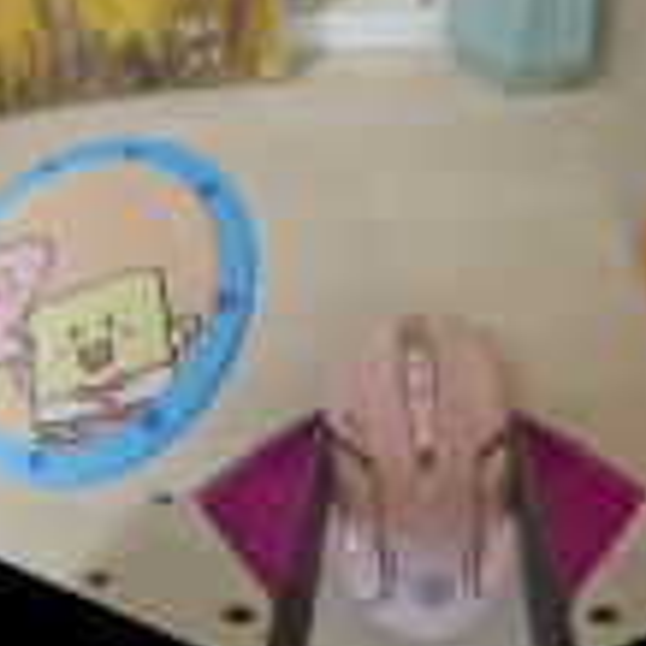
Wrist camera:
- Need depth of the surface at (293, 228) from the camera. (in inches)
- 10.2 inches
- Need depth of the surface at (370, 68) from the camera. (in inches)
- 12.6 inches
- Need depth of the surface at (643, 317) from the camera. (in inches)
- 8.4 inches
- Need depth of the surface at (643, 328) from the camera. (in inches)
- 8.3 inches
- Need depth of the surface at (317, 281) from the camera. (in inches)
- 9.5 inches
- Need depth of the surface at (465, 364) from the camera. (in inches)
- 6.3 inches
